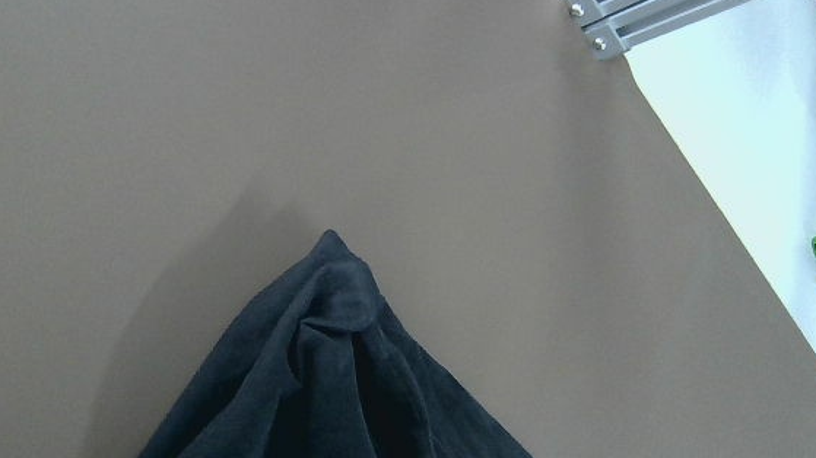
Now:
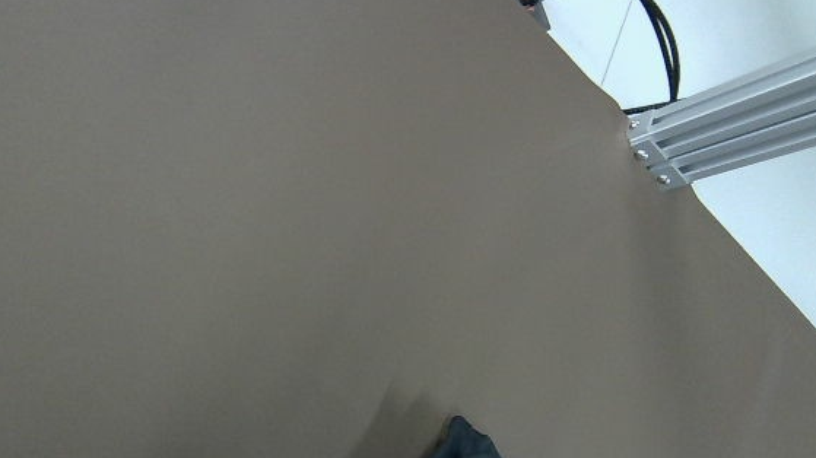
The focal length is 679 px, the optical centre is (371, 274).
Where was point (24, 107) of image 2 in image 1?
out of view
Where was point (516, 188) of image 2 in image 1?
[429, 11]
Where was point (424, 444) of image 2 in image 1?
[285, 257]
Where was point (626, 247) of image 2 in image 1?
[551, 108]
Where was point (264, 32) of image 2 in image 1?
out of view
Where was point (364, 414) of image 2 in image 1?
[211, 207]
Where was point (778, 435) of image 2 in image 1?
[699, 342]
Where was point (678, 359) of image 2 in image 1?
[597, 239]
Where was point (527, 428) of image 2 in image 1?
[416, 268]
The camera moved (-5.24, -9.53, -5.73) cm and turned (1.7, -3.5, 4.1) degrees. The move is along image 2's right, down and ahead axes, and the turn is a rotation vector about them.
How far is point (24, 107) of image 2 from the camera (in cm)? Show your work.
Same point in image 1: out of view, so can't triangulate
Estimated depth ≈ 31.2 cm
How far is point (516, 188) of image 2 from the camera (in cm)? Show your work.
Same point in image 1: (429, 11)
Lens distortion: small
Without the rotation = (429, 11) rotated by (-1.7, 3.5, -4.1) degrees = (452, 27)
Disparity in y = 27 - 188 = -161 px
Pixels from centre = 27 - 274 = -247 px
Depth = (focal length × move down - pixels from centre × move ahead) / disparity = (679 × (-9.53) - (-247) × (-5.73)) / (-161) = (-6470.87 - 1415.31) / (-161) = -7886.18 / (-161) = 49.0 cm
